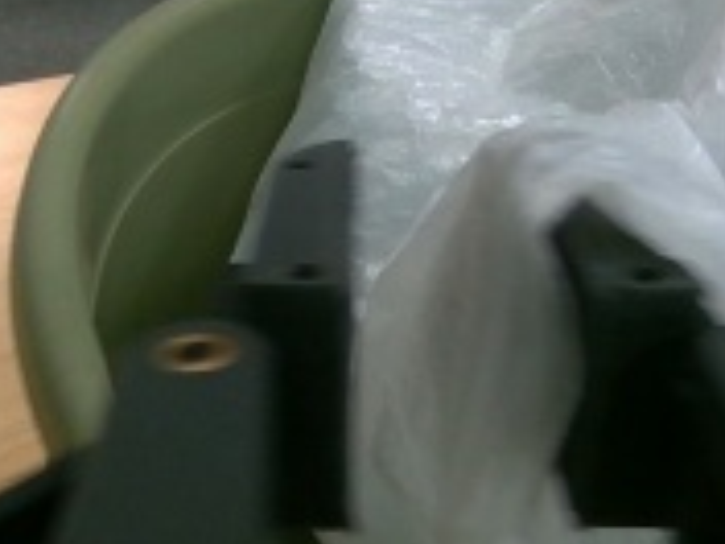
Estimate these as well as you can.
what is distance of the point at (661, 393) to the camera
Give it in metres.
0.082
Camera distance of the point at (47, 393), in metres?
0.115
Which of the point at (216, 492) or the point at (26, 381) is the shorter distance from the camera?
point at (216, 492)
hey which is further back, the point at (619, 426) or the point at (150, 72)
point at (150, 72)
So how far is the point at (150, 72) from the point at (216, 492), in metres?
0.129
Depth to the point at (142, 410), please. Give it in metres.
0.069
